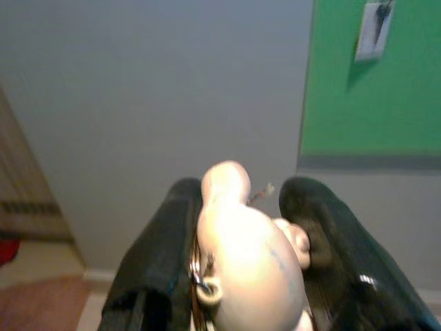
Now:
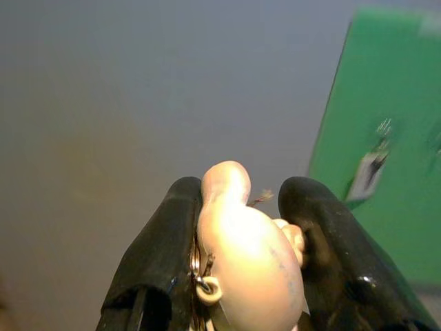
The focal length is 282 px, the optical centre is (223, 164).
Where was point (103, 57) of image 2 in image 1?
out of view
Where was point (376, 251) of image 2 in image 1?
on the gripper
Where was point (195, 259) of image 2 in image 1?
moved
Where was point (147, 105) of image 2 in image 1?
out of view
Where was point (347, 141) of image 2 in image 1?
out of view
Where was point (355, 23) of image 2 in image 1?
out of view
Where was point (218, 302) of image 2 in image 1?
moved
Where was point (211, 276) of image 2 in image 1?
moved
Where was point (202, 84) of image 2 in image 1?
out of view
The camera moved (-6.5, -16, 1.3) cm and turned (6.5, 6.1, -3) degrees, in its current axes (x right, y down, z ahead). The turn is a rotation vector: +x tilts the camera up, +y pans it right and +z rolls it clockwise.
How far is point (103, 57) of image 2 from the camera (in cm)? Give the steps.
Same point in image 1: out of view, so can't triangulate
Estimated depth ≈ 40.8 cm
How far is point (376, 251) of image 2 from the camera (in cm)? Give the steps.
Same point in image 1: it moves with the camera, so can't triangulate
Estimated depth ≈ 6.1 cm
